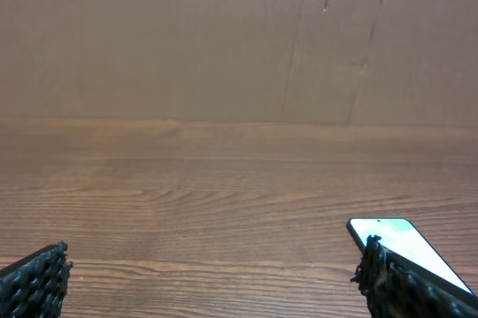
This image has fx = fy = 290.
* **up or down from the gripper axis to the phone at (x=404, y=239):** down
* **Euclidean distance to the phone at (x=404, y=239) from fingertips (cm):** 32
